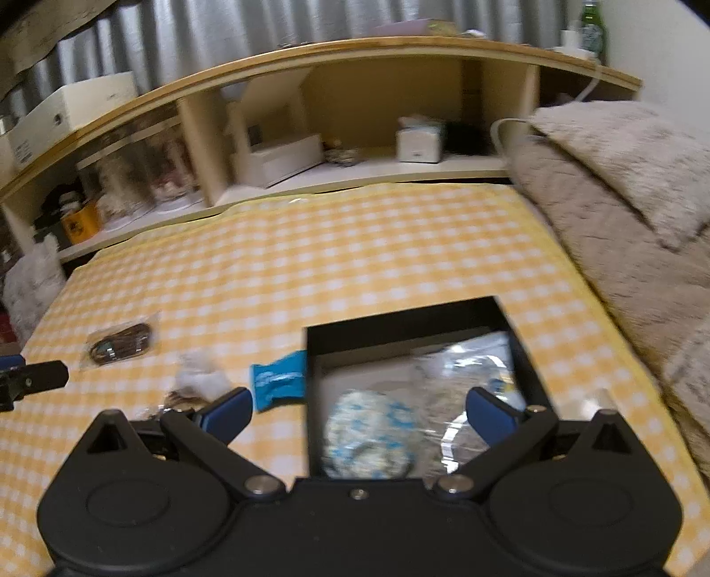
distance from camera to the spot at x=459, y=232 (inches):
20
nearer item, the spot at x=429, y=66 vs the spot at x=241, y=297:
spot at x=241, y=297
larger camera distance the spot at x=299, y=250 or the spot at x=601, y=255:
spot at x=299, y=250
measured depth of the spot at x=290, y=322 (inches):
16
Euclidean the spot at x=241, y=297–the spot at x=601, y=255 (inches):
21
depth of the spot at x=109, y=329 (inches):
16
